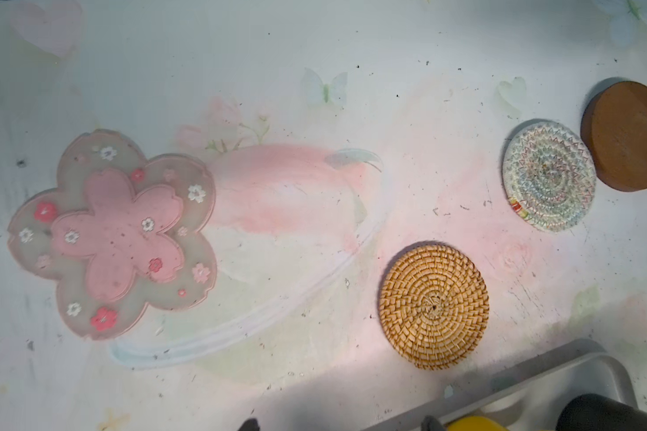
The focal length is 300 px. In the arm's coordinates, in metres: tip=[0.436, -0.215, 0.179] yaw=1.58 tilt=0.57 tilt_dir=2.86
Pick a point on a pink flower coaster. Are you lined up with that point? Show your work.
Pink flower coaster: at (106, 235)
Spot straight below the gripper: (306, 326)
Error right in the picture ≈ -0.160 m
Error up in the picture ≈ 0.073 m
Picture right, in the arm's axes = (cos(yaw), sin(yaw)) = (cos(1.58), sin(1.58)) = (-0.009, 1.000)
Picture up, in the arm's axes = (-sin(yaw), cos(yaw)) = (-1.000, -0.009)
Move = error right × picture right + error up × picture up = -0.160 × (-0.009, 1.000) + 0.073 × (-1.000, -0.009) = (-0.072, -0.161) m
New position = tip + move = (0.436, -0.215) + (-0.072, -0.161) = (0.364, -0.376) m
Length of the move = √((-0.072)² + (-0.161)²) = 0.176 m
Lined up (within 0.02 m)? 0.176 ≥ 0.02, so no
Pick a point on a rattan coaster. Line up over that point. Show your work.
Rattan coaster: at (433, 295)
Spot straight below the gripper: (306, 326)
Error right in the picture ≈ 0.118 m
Error up in the picture ≈ 0.023 m
Picture right, in the arm's axes = (cos(yaw), sin(yaw)) = (cos(1.58), sin(1.58)) = (-0.009, 1.000)
Picture up, in the arm's axes = (-sin(yaw), cos(yaw)) = (-1.000, -0.009)
Move = error right × picture right + error up × picture up = 0.118 × (-0.009, 1.000) + 0.023 × (-1.000, -0.009) = (-0.024, 0.118) m
New position = tip + move = (0.436, -0.215) + (-0.024, 0.118) = (0.412, -0.097) m
Length of the move = √((-0.024)² + 0.118²) = 0.120 m
Already lined up (within 0.02 m)? 0.120 ≥ 0.02, so no
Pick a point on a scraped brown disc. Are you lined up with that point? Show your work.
Scraped brown disc: at (628, 131)
Spot straight below the gripper: (306, 326)
Error right in the picture ≈ 0.337 m
Error up in the picture ≈ 0.182 m
Picture right, in the arm's axes = (cos(yaw), sin(yaw)) = (cos(1.58), sin(1.58)) = (-0.009, 1.000)
Picture up, in the arm's axes = (-sin(yaw), cos(yaw)) = (-1.000, -0.009)
Move = error right × picture right + error up × picture up = 0.337 × (-0.009, 1.000) + 0.182 × (-1.000, -0.009) = (-0.185, 0.335) m
New position = tip + move = (0.436, -0.215) + (-0.185, 0.335) = (0.251, 0.120) m
Length of the move = √((-0.185)² + 0.335²) = 0.383 m
Lined up (within 0.02 m)? 0.383 ≥ 0.02, so no
